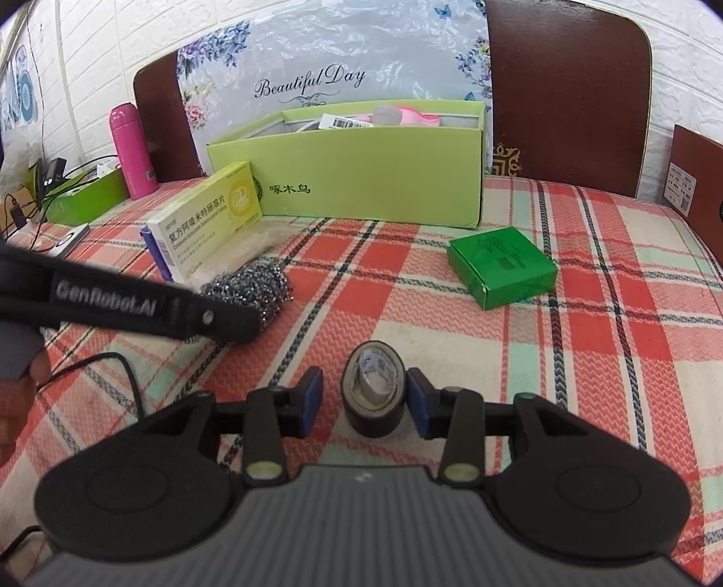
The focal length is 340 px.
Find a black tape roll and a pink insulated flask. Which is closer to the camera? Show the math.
Black tape roll: pixel (373, 389), depth ≈ 12.9 cm
Pink insulated flask: pixel (131, 151), depth ≈ 49.2 cm
Compare the depths: 12.9 < 49.2
Closer: black tape roll
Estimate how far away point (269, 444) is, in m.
0.07
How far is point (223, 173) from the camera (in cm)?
28.6
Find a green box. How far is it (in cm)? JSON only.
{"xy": [375, 181], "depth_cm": 27.8}
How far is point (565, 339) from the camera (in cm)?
17.8
